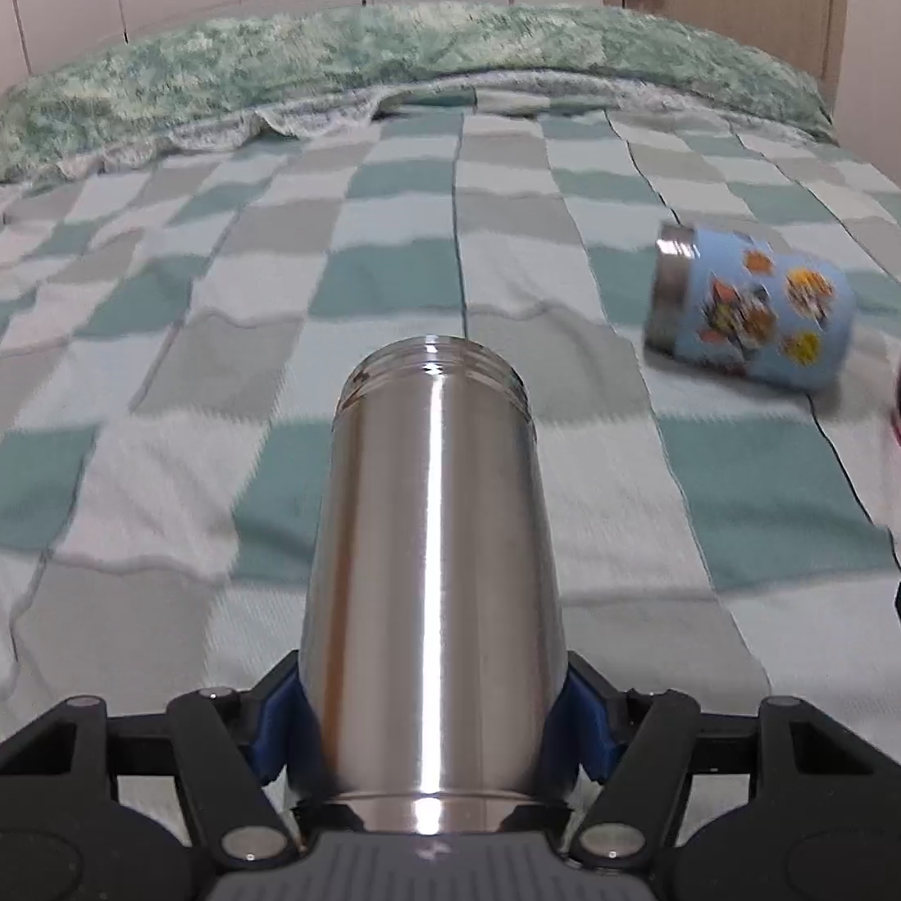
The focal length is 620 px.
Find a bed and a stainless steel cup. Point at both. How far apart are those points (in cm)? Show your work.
Bed: at (111, 377), depth ≈ 35.3 cm
Stainless steel cup: at (431, 590), depth ≈ 12.0 cm
Gap in the image plane ≈ 23.4 cm
Depth gap = 35.3 - 12.0 = 23.3 cm
Total distance = sqrt(gap in the image plane^2 + depth gap^2) = sqrt(23.4^2 + 23.3^2) = 33.0 cm
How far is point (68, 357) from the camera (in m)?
0.38
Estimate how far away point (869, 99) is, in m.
1.36
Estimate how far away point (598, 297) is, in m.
0.38
